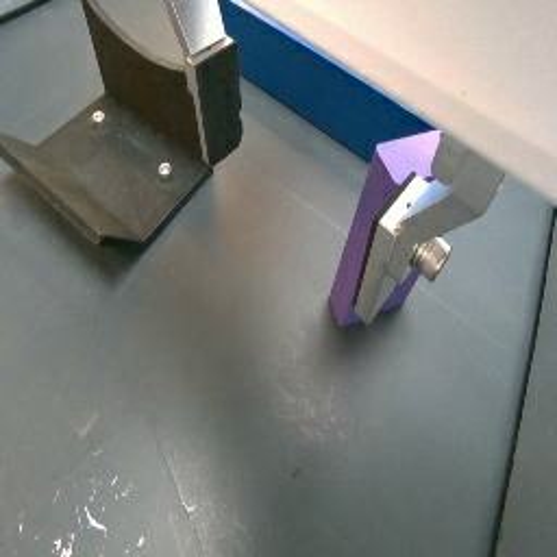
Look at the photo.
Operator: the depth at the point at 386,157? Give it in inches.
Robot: It's 6.0 in away.
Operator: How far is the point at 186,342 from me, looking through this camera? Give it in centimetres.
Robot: Roughly 21.4 cm.
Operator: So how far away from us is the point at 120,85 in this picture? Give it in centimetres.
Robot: It's 28.2 cm away.
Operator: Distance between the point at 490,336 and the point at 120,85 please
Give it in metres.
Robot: I get 0.321 m.
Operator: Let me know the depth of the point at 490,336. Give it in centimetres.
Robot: 23.4 cm or so.
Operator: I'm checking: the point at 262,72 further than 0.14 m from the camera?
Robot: yes
